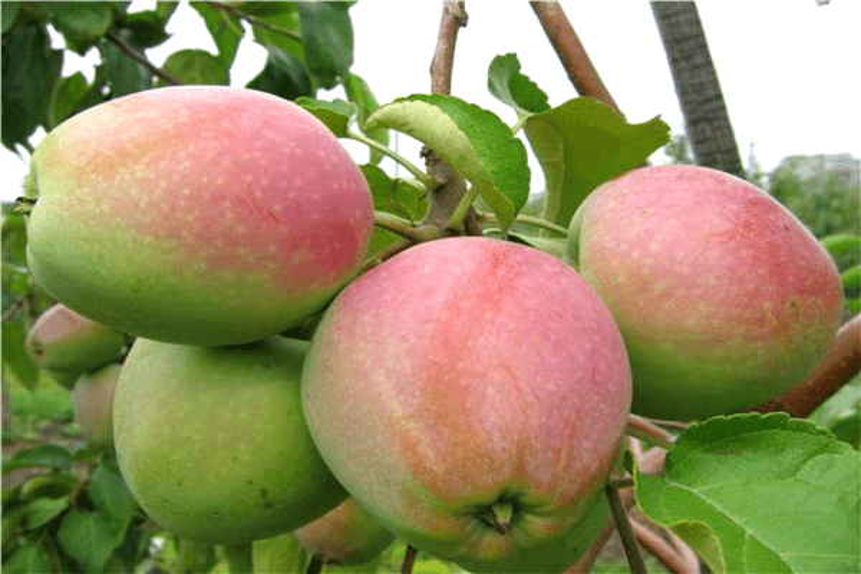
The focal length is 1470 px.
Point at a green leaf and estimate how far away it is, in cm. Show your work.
Position in the image: (465, 145)
Edges: (396, 99), (528, 191)
Apparent size = √((528 − 396)² + (191 − 99)²) = 161 px
Real size ≈ 4.0 cm
Depth = focal length × real size ÷ apparent size = 1470 × 4.0 ÷ 161 = 36.5 cm
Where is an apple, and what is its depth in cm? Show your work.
Position in the image: (197, 215)
Edges: (33, 210), (372, 218)
Apparent size = √((372 − 33)² + (218 − 210)²) = 339 px
Real size ≈ 7.8 cm
Depth = focal length × real size ÷ apparent size = 1470 × 7.8 ÷ 339 = 33.8 cm
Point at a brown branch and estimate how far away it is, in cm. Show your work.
Position in the image: (141, 59)
Edges: (106, 33), (181, 85)
Apparent size = √((181 − 106)² + (85 − 33)²) = 91 px
Real size ≈ 4.5 cm
Depth = focal length × real size ÷ apparent size = 1470 × 4.5 ÷ 91 = 72.7 cm
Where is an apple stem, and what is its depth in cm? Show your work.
Position in the image: (525, 221)
Edges: (478, 214), (567, 230)
Apparent size = √((567 − 478)² + (230 − 214)²) = 90 px
Real size ≈ 2.6 cm
Depth = focal length × real size ÷ apparent size = 1470 × 2.6 ÷ 90 = 42.5 cm
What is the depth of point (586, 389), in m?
0.33
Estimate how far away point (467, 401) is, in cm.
32.1
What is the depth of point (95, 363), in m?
0.77
